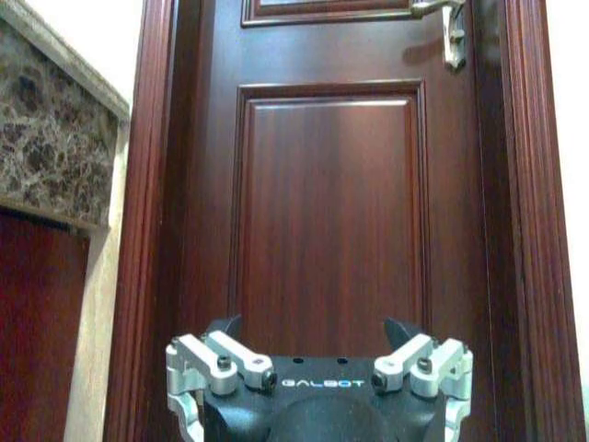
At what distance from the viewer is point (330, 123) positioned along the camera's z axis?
2.344 feet

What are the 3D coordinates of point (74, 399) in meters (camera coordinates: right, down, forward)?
(-0.439, 0.256, 0.570)

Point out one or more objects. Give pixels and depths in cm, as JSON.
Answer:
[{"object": "door", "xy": [331, 203], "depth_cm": 68.7}]

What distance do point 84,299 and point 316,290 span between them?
1.567 ft

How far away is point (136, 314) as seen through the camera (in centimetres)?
57.0

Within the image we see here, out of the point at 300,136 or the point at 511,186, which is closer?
the point at 511,186

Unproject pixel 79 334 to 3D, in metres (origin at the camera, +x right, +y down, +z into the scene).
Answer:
(-0.439, 0.166, 0.586)

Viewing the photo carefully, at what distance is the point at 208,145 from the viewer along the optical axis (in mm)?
731

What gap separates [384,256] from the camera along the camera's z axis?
0.66 meters

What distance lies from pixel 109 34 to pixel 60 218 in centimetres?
32.0

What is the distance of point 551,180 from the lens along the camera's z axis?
530 mm

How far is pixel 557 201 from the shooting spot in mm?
523

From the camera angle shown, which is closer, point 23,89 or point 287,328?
point 23,89

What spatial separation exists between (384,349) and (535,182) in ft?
1.21

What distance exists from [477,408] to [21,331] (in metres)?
0.83

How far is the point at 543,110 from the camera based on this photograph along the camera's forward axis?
0.55 meters

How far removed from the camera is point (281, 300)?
668 mm

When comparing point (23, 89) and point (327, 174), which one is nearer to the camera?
point (23, 89)
